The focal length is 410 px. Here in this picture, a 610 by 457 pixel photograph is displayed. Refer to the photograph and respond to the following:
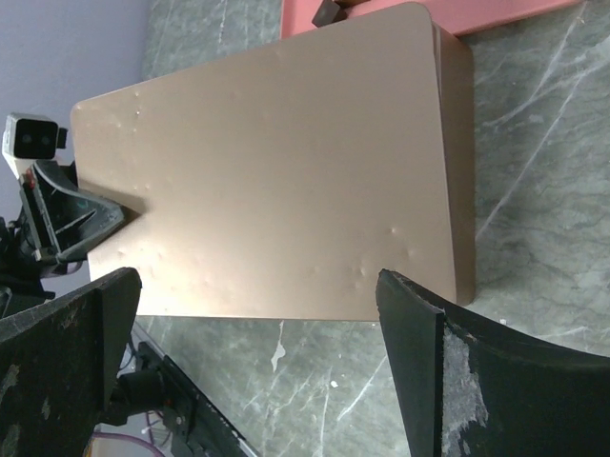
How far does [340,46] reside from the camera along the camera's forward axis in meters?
0.273

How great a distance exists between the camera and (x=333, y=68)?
0.905ft

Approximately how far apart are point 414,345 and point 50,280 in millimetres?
822

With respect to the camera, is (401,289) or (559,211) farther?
(559,211)

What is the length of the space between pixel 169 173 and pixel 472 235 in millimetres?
235

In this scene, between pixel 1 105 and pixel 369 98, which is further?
pixel 1 105

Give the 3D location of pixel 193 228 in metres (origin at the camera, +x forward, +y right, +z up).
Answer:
(0.325, -0.089, 0.000)

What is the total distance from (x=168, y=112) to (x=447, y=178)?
21.9cm

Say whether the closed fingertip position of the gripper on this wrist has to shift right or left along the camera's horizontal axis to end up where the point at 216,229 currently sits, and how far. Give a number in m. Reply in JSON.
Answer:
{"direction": "left", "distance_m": 0.052}

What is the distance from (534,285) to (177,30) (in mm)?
636

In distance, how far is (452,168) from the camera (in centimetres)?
26.7

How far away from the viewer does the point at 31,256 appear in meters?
0.402

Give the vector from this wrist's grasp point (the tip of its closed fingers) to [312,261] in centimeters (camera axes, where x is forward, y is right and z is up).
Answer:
(14.3, 2.2, -0.5)

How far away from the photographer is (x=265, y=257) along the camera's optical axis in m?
0.304

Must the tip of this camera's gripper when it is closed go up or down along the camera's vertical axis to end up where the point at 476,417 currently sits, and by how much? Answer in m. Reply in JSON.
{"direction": "down", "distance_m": 0.018}

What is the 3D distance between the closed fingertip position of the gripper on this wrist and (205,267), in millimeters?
187

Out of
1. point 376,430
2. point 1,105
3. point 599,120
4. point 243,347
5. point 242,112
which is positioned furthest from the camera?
point 1,105

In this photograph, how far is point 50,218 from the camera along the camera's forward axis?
0.359 meters

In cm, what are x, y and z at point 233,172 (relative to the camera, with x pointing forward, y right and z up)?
(30.9, -5.5, 4.2)

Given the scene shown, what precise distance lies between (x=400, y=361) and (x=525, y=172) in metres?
0.213

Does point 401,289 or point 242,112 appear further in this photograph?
point 242,112

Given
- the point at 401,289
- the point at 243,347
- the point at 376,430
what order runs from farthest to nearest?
the point at 243,347 → the point at 376,430 → the point at 401,289

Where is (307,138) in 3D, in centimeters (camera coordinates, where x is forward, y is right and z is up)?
(28.6, 0.1, 6.2)

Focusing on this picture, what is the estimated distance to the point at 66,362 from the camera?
3.68 inches

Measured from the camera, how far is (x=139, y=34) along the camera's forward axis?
0.765 meters

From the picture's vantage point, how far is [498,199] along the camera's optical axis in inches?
11.65

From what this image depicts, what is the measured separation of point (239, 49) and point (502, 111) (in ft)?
1.164
